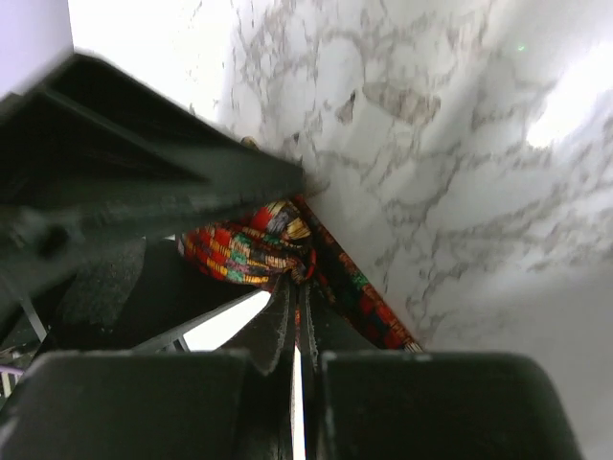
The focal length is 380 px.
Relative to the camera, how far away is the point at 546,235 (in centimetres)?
8.1

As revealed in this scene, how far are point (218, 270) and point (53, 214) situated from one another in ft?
0.215

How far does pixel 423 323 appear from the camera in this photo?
11.4 cm

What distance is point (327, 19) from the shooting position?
11.7cm

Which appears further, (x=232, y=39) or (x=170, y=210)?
(x=232, y=39)

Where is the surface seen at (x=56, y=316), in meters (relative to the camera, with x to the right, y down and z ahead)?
(-0.088, 0.030, 0.131)

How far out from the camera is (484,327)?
0.320 feet

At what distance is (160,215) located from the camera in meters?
0.100

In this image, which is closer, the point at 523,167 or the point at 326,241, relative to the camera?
the point at 523,167

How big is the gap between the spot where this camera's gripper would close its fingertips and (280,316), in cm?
5.1

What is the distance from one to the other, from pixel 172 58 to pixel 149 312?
158mm

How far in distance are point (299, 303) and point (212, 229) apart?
1.75 inches

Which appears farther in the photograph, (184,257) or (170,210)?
(184,257)

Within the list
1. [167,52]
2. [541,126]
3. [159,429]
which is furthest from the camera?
[167,52]

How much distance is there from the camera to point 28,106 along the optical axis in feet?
0.308

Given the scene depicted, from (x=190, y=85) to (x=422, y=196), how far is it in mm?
161

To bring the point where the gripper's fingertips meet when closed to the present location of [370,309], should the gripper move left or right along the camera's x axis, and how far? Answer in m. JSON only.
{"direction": "right", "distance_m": 0.023}

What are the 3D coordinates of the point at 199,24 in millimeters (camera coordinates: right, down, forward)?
(-53, -103, 186)

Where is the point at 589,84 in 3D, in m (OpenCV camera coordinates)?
(0.053, -0.027, 0.069)

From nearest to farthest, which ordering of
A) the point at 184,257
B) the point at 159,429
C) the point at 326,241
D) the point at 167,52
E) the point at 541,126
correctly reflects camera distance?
the point at 159,429, the point at 541,126, the point at 326,241, the point at 184,257, the point at 167,52

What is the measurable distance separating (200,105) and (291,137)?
0.085 m

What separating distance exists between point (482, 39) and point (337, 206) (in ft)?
0.221

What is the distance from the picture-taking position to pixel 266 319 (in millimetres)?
97

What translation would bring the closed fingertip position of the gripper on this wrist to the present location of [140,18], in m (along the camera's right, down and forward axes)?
(-0.110, -0.165, 0.102)

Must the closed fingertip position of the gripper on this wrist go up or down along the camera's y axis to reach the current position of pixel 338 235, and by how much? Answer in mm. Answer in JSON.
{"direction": "up", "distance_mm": 19}

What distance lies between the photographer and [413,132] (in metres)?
0.102

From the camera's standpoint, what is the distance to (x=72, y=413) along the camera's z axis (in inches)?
1.21
